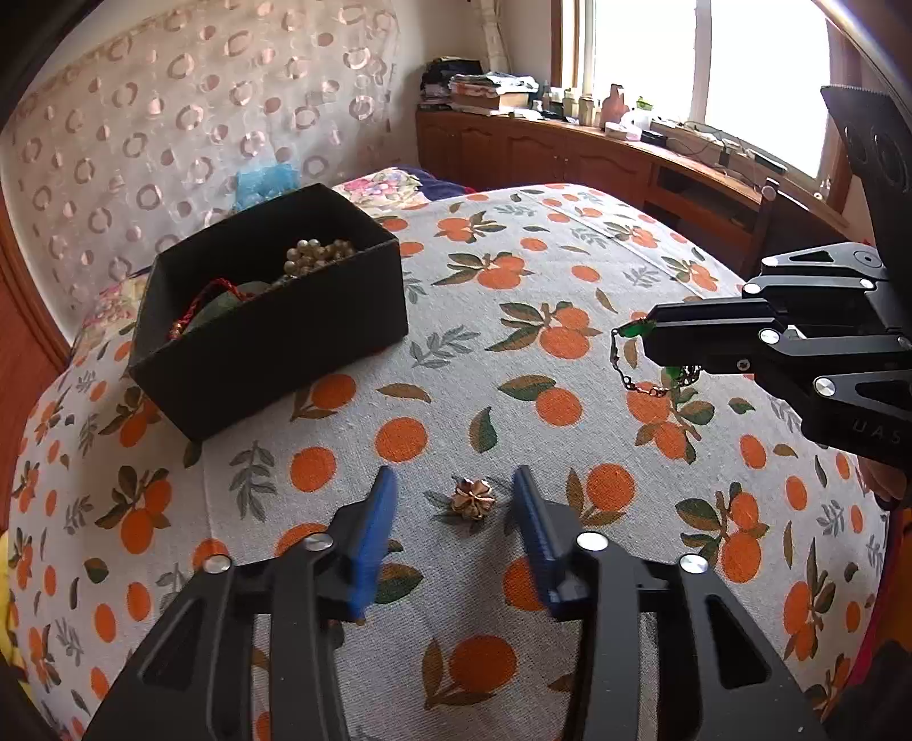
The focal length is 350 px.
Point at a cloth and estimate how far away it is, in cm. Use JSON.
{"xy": [513, 354], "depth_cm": 17.2}
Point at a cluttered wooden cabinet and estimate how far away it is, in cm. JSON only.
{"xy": [570, 143], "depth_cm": 108.8}
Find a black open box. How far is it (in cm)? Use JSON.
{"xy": [268, 320], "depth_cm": 12.4}
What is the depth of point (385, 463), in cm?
13.5
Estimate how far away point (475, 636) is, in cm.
9.4
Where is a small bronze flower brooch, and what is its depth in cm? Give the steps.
Pixel: (472, 497)
Opposite edges: (453, 492), (493, 505)
Apparent size = √((493 - 453)² + (505 - 492)²) = 42 px
Actual size ≈ 1.5 cm
Distance from the camera = focal length × actual size / apparent size = 350 × 1.5 / 42 = 12.5 cm
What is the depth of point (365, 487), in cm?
12.8
